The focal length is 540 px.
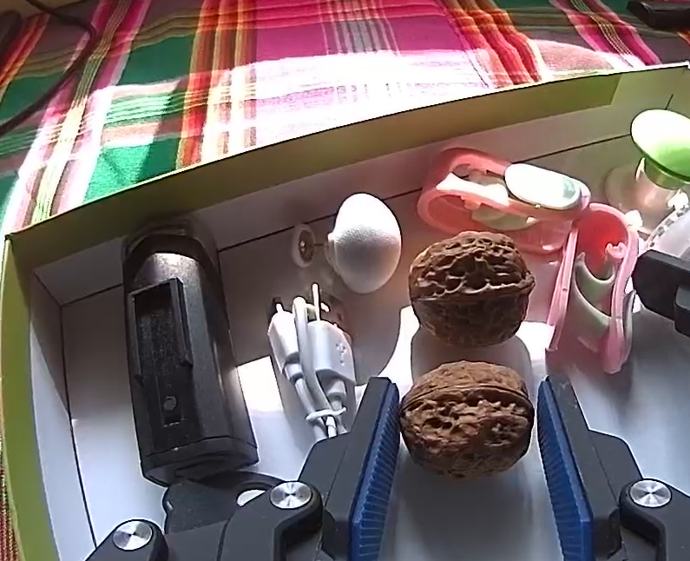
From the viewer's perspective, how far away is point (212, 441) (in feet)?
0.369

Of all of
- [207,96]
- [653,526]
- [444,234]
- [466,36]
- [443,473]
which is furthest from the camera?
[466,36]

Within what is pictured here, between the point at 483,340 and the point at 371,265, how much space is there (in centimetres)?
3.5

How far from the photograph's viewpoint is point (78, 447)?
0.427 feet

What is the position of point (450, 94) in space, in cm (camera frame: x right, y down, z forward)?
(4.1, -7.7, 20.8)

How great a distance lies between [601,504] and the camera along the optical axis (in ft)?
0.236

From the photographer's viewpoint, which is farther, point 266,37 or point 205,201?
point 266,37

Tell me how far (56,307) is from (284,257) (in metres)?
0.076

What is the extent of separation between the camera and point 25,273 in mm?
134

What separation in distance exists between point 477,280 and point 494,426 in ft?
0.121

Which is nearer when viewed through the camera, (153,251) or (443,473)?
(443,473)

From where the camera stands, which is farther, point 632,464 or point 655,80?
point 655,80

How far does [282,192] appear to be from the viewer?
152 millimetres

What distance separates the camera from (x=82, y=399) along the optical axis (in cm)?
13.9

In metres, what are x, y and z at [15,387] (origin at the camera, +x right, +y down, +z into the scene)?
(-0.080, 0.025, 0.108)

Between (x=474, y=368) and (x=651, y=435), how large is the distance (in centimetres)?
5.8

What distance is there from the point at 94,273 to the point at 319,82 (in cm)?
12.0

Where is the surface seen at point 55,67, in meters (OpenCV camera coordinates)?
(-0.162, -0.108, 0.241)

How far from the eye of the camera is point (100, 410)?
0.449ft

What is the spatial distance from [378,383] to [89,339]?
0.298ft

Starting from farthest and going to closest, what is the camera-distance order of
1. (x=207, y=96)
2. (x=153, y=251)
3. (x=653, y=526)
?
1. (x=207, y=96)
2. (x=153, y=251)
3. (x=653, y=526)

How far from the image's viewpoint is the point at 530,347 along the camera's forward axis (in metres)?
0.142

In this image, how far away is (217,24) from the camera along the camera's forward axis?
247mm
